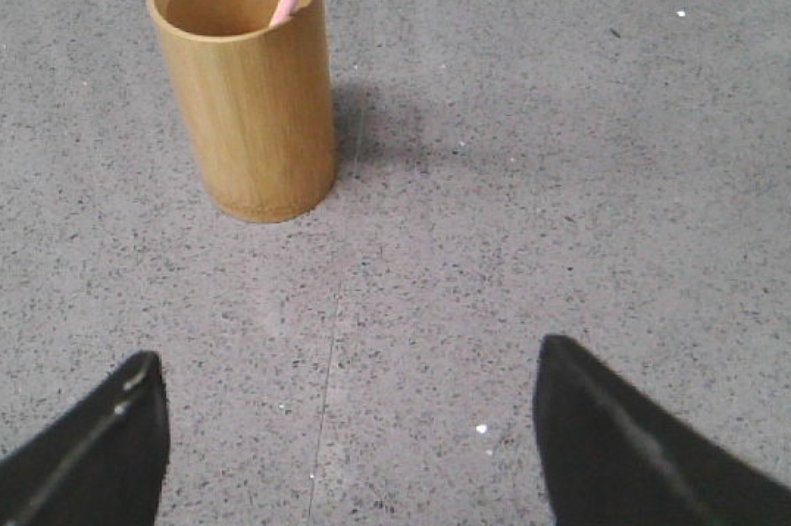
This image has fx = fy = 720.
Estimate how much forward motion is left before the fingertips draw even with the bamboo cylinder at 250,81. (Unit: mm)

223 millimeters

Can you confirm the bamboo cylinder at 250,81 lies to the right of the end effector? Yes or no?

no

